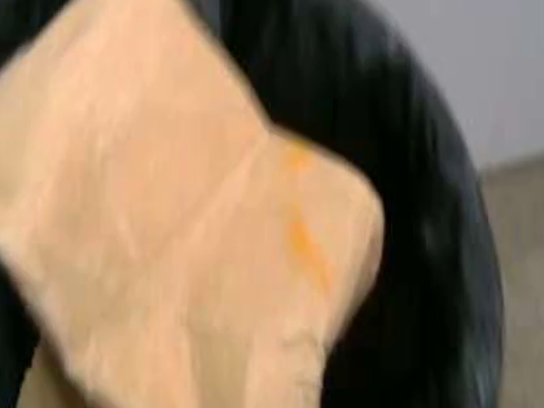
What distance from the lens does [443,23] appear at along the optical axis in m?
0.82

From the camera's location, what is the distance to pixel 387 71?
241 mm

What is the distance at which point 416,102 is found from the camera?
0.754ft

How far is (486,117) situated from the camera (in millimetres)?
930

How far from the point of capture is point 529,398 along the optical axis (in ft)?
2.37

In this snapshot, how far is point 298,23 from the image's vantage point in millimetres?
271

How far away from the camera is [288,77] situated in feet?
0.91

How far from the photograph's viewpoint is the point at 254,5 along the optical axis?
28.0 centimetres
